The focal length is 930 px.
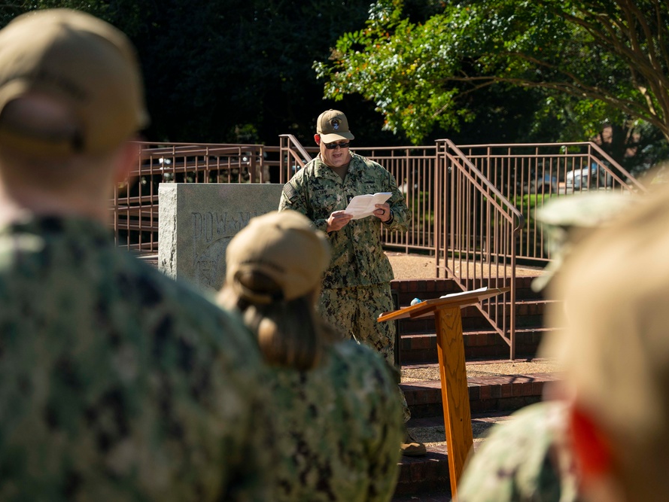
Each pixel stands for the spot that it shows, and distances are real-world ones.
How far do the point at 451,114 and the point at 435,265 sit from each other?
336 centimetres

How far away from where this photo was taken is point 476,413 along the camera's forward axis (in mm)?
7337

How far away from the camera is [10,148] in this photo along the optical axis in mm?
1194

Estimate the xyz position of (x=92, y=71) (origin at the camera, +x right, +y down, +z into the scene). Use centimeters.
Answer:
(-31, -23, 120)

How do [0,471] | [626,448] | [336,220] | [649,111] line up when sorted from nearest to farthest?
[626,448] → [0,471] → [336,220] → [649,111]

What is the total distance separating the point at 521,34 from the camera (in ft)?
38.4

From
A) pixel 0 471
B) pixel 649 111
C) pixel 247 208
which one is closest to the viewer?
pixel 0 471

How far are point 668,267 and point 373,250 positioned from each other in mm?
5130

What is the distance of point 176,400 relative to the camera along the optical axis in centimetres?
116

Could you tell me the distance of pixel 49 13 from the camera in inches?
51.4

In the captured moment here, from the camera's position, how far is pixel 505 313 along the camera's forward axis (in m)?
9.06

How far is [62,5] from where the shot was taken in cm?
1739

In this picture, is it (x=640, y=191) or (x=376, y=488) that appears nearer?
(x=376, y=488)

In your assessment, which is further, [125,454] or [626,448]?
[125,454]

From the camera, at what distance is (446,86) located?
568 inches

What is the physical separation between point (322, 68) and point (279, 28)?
5642 mm

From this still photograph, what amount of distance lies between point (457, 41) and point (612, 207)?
416 inches

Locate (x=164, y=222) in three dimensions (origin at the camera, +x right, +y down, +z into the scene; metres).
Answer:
(-1.39, -0.23, 7.61)

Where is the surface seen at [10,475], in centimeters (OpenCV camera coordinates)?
(-39, 27, 111)

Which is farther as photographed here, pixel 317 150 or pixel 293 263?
pixel 317 150

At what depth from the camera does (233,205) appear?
7562 millimetres

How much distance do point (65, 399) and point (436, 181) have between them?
9.13 m

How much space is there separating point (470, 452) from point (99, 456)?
3.32 metres
